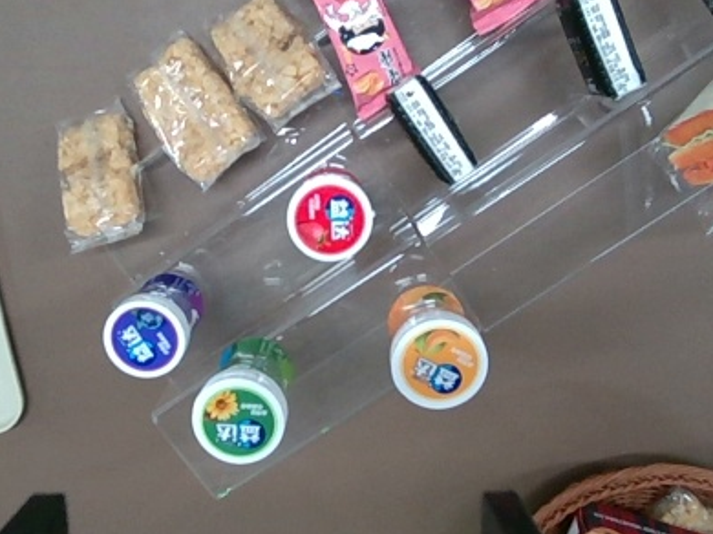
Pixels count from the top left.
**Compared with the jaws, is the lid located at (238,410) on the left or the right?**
left

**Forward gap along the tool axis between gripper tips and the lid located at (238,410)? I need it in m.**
0.250m

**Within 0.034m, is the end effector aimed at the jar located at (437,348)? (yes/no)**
no

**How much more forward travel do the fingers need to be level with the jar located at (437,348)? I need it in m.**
0.241m

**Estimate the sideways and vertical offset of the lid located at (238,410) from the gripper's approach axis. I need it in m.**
left: 0.043m, down: 0.069m

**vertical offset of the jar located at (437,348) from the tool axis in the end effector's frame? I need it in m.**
down: 0.029m

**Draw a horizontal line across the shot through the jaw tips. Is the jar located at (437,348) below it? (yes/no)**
no

